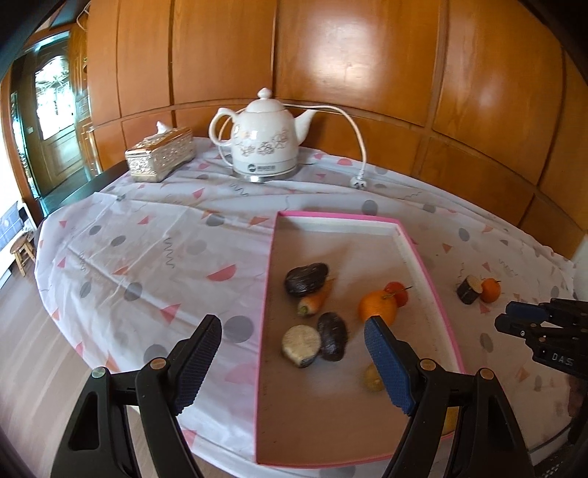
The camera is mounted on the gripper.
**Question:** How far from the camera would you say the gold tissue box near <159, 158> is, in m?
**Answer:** 0.442 meters

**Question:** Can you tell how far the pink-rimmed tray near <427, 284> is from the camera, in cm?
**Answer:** 23.1 centimeters

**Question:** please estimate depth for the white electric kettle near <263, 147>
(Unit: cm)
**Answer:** 40.2 centimeters

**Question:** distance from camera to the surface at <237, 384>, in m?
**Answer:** 0.173 meters

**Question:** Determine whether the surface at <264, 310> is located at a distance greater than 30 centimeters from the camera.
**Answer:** No

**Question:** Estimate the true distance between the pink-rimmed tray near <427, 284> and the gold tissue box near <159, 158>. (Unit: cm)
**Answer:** 59.1 centimeters

